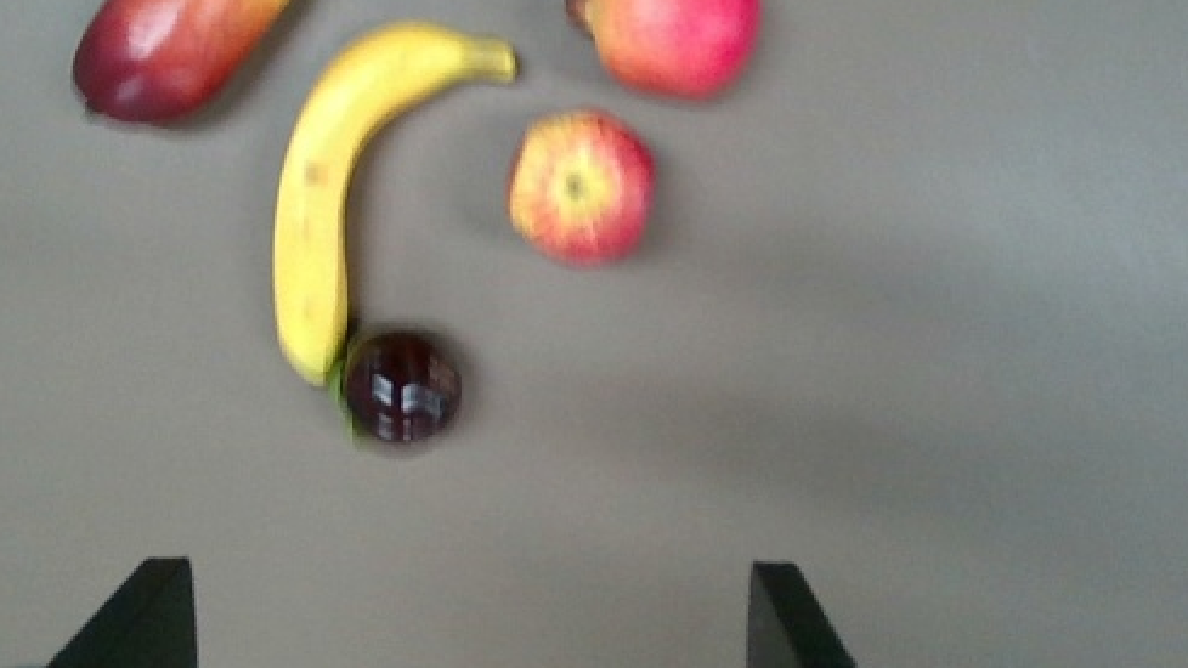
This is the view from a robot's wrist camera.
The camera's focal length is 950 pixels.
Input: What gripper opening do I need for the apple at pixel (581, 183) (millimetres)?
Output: 64 millimetres.
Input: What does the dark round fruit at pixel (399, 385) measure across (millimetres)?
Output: 57 millimetres.
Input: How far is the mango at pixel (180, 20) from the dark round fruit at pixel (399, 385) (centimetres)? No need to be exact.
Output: 20 centimetres.
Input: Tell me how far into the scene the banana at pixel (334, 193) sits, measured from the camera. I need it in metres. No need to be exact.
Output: 0.45 metres.
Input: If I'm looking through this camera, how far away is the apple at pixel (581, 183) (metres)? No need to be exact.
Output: 0.42 metres.
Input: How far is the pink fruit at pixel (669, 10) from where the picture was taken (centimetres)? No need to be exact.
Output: 40 centimetres.
